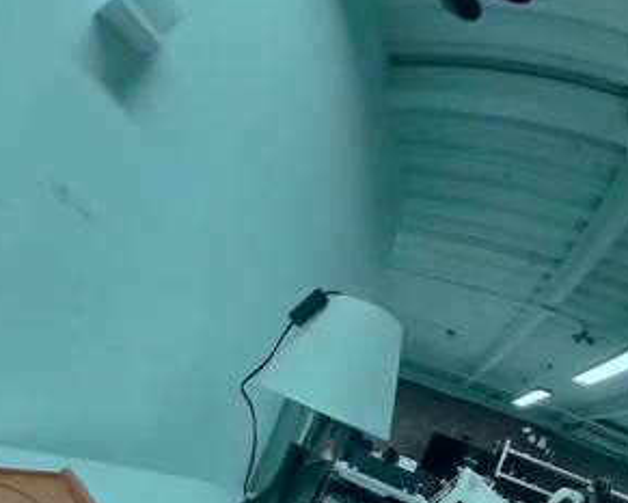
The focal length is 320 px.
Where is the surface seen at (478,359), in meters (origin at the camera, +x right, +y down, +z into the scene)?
(2.405, 1.367, 4.602)

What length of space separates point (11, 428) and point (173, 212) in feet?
1.293

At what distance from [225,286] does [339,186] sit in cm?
67.8

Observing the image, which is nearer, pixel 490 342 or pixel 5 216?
pixel 5 216

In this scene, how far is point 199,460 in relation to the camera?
0.631 meters

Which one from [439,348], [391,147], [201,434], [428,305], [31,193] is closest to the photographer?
[31,193]

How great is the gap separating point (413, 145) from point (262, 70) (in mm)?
1724

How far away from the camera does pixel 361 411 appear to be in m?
0.402

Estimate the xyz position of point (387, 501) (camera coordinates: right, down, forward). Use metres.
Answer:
(1.138, 2.938, 3.401)

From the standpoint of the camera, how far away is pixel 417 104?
1.667 metres

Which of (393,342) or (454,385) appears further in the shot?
(454,385)

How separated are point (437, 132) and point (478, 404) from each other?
15.189 ft

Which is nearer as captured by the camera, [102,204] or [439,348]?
[102,204]

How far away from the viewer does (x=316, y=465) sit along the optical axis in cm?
129.4

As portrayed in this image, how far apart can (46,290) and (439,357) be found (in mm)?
5581

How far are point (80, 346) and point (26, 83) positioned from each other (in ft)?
1.077

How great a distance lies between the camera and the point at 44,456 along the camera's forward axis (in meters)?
0.248

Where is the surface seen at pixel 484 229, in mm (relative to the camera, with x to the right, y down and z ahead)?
(1289, -211, 2620)

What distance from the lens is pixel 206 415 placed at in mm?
632

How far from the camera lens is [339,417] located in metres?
0.384

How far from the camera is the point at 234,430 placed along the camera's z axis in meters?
0.767

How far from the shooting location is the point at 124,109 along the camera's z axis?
0.393 metres

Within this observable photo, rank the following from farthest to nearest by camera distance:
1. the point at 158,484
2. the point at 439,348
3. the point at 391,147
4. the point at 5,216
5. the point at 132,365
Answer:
the point at 439,348, the point at 391,147, the point at 132,365, the point at 158,484, the point at 5,216
